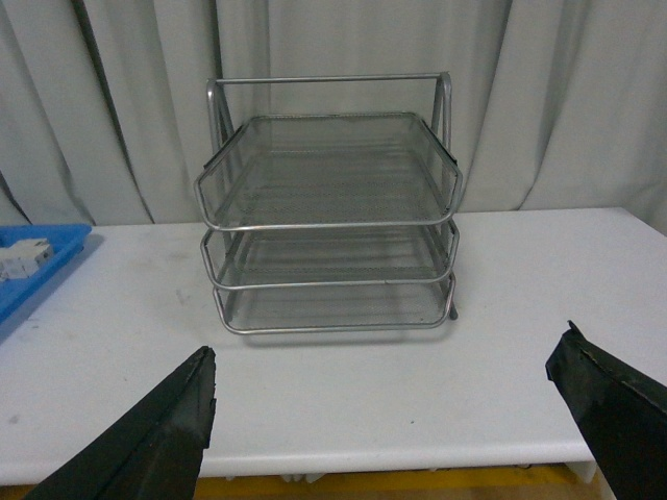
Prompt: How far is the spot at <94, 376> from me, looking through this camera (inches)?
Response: Around 18.0 inches.

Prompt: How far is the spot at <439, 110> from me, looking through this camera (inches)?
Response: Around 23.2 inches.

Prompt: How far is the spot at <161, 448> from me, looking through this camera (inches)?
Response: Around 2.9 inches.

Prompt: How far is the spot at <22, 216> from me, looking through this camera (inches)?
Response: Around 29.8 inches.

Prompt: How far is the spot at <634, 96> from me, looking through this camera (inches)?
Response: Around 25.2 inches.

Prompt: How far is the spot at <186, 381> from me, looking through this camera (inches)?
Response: Around 3.3 inches.

